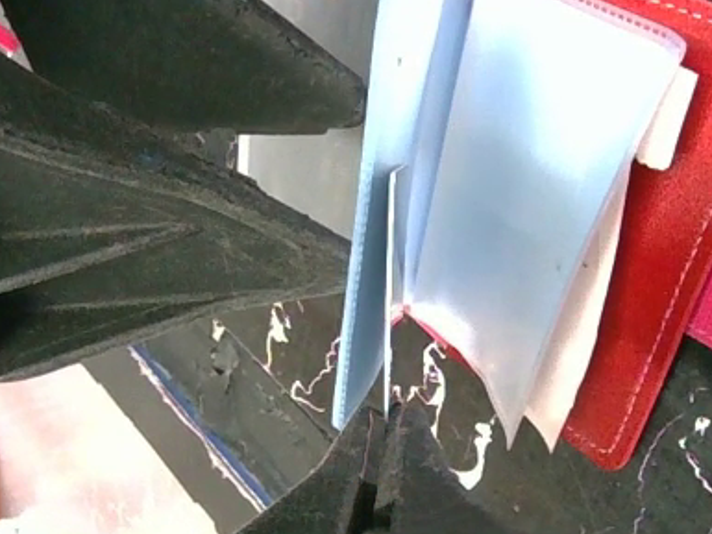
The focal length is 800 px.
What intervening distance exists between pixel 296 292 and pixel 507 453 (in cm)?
8.9

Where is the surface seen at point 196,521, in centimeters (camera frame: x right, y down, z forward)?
(-8.1, 13.1, 41.0)

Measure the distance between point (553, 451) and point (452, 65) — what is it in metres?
0.101

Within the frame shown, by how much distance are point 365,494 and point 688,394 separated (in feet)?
0.338

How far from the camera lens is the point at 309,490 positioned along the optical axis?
9.7 cm

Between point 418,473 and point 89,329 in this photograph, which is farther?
point 89,329

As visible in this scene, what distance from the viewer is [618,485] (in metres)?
0.191

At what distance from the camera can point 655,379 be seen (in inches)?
6.79

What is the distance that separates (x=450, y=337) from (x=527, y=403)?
0.087 feet

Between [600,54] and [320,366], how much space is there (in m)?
0.158

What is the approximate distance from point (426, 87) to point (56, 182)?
7.7cm

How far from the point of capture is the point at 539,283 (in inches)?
7.22

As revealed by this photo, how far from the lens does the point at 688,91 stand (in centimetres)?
14.9

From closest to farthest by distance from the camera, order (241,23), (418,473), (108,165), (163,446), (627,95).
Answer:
(418,473)
(108,165)
(627,95)
(241,23)
(163,446)

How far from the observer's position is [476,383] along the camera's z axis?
0.223 meters

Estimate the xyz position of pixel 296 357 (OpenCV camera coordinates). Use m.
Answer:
(-0.021, 0.033, 0.293)

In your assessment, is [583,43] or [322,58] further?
[322,58]

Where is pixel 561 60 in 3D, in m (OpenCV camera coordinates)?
(0.042, -0.042, 0.164)

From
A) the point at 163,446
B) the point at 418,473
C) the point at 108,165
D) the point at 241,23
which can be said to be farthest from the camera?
the point at 163,446

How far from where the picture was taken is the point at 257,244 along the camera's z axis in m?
0.156

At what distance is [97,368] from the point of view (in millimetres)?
462

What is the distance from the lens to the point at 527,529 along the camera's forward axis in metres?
0.220

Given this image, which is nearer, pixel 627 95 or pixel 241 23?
pixel 627 95
